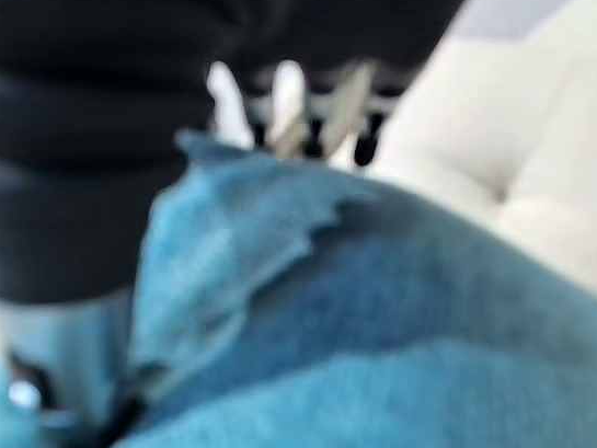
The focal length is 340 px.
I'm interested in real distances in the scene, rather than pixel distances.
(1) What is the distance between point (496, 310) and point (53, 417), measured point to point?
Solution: I'd say 0.118 m.
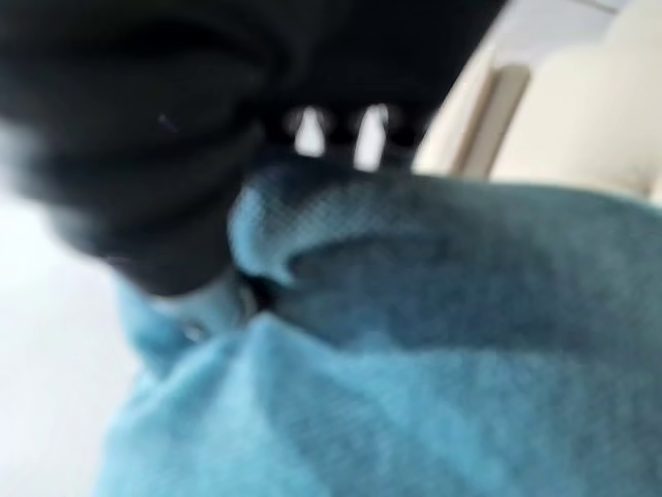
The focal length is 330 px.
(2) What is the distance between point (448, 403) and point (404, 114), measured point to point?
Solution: I'd say 0.078 m.
